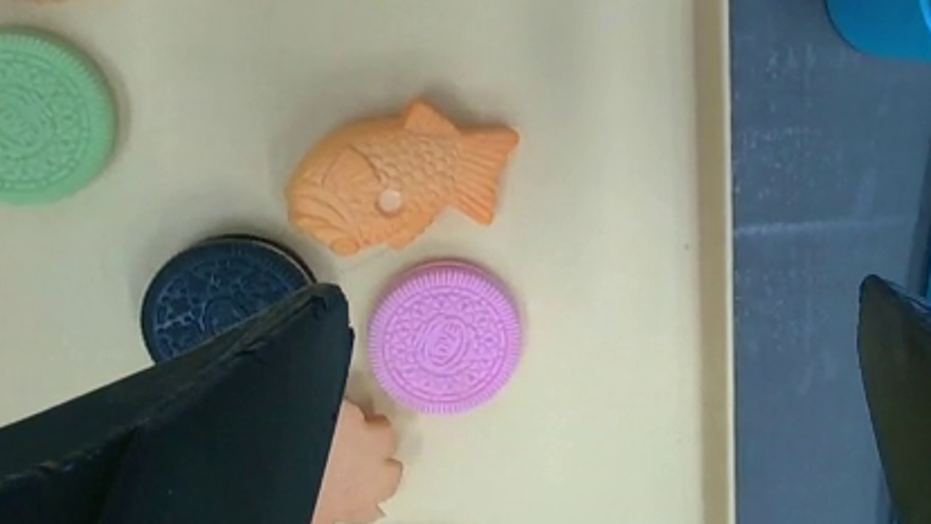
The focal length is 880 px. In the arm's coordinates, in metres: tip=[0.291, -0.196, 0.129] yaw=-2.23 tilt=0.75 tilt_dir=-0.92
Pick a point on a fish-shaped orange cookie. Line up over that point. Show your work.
Fish-shaped orange cookie: at (374, 183)
Spot straight below the gripper: (516, 198)
Error right in the image ≈ -0.040 m
Error up in the image ≈ 0.009 m
Image right, in the arm's axes = (cos(yaw), sin(yaw)) = (cos(-2.23), sin(-2.23)) = (-0.612, -0.790)
Image up, in the arm's axes = (-sin(yaw), cos(yaw)) = (0.790, -0.612)
Move = error right × image right + error up × image up = -0.040 × (-0.612, -0.790) + 0.009 × (0.790, -0.612) = (0.032, 0.026) m
New position = tip + move = (0.291, -0.196) + (0.032, 0.026) = (0.323, -0.170) m
Length of the move = √(0.032² + 0.026²) = 0.041 m
Lined up before moving (within 0.02 m)? 0.041 ≥ 0.02, so no
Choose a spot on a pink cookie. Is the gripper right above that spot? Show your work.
Pink cookie: at (444, 333)
Spot straight below the gripper: (516, 198)
Error right in the image ≈ -0.023 m
Error up in the image ≈ -0.038 m
Image right, in the arm's axes = (cos(yaw), sin(yaw)) = (cos(-2.23), sin(-2.23)) = (-0.612, -0.790)
Image up, in the arm's axes = (-sin(yaw), cos(yaw)) = (0.790, -0.612)
Move = error right × image right + error up × image up = -0.023 × (-0.612, -0.790) + (-0.038) × (0.790, -0.612) = (-0.016, 0.041) m
New position = tip + move = (0.291, -0.196) + (-0.016, 0.041) = (0.275, -0.155) m
Length of the move = √((-0.016)² + 0.041²) = 0.044 m
Lined up (within 0.02 m)? 0.044 ≥ 0.02, so no
